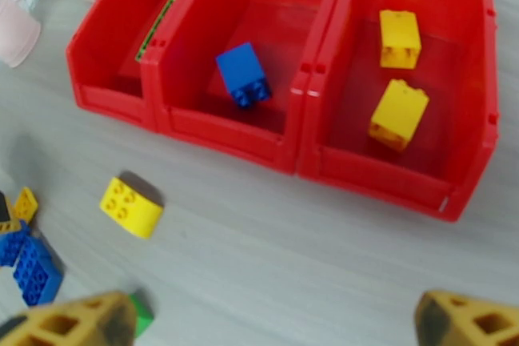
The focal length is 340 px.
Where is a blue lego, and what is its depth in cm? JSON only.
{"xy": [240, 68], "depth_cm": 26.4}
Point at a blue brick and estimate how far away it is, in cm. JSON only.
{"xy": [37, 278], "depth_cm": 26.0}
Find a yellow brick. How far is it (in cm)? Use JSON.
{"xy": [400, 31], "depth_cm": 24.8}
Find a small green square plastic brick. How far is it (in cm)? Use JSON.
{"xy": [145, 319], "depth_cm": 23.8}
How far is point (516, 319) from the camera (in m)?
0.061
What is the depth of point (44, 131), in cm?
34.2
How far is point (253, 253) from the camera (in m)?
0.252
